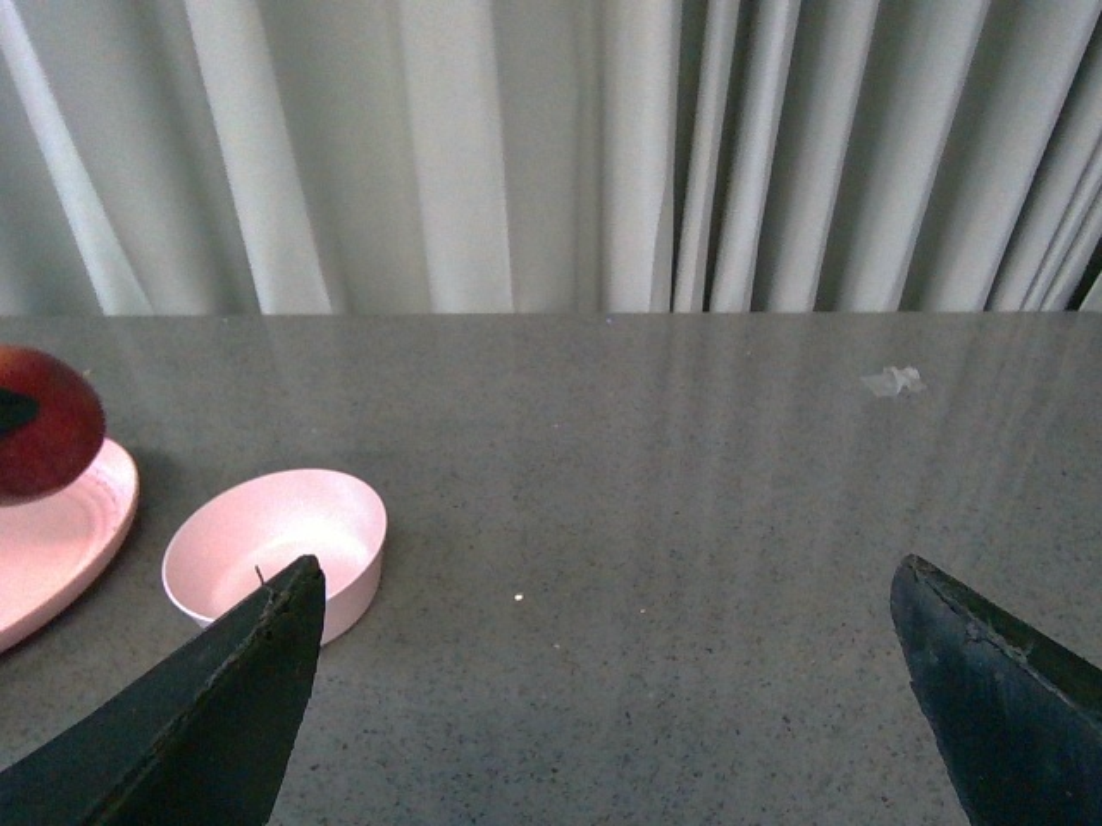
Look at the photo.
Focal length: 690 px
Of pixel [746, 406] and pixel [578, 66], pixel [578, 66] is higher.
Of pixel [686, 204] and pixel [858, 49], pixel [858, 49] is higher.
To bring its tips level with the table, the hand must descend 0.227 metres.
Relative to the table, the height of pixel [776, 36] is 0.262 metres.
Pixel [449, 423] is 0.000 metres above the table.
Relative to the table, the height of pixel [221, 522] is 0.032 metres.
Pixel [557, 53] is 0.248 metres above the table.
